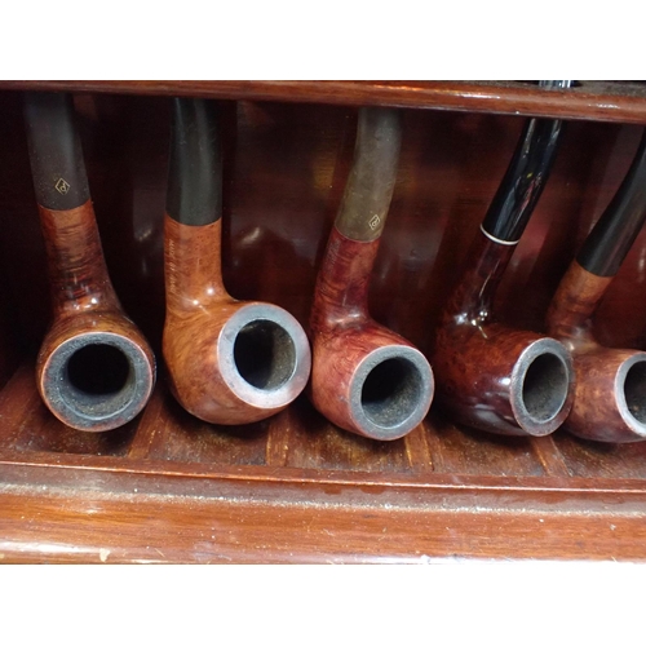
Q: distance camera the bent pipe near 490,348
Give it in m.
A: Close to 0.332 m.
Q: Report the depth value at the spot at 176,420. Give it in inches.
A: 13.2 in.
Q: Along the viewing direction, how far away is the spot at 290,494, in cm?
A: 31.3 cm from the camera.
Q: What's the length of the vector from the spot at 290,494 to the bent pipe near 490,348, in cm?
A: They're about 8.3 cm apart.
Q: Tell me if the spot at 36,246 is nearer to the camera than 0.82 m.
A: yes
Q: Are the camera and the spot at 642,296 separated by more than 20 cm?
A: yes
